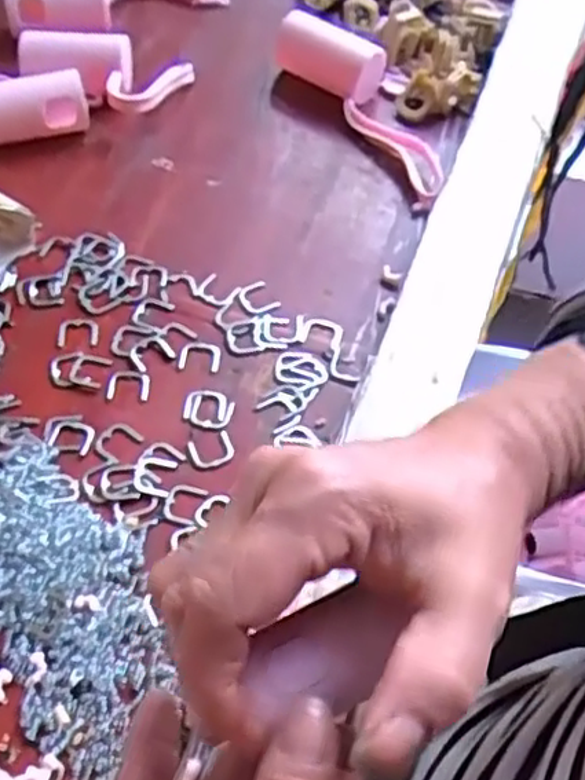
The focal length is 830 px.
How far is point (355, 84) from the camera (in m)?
0.459
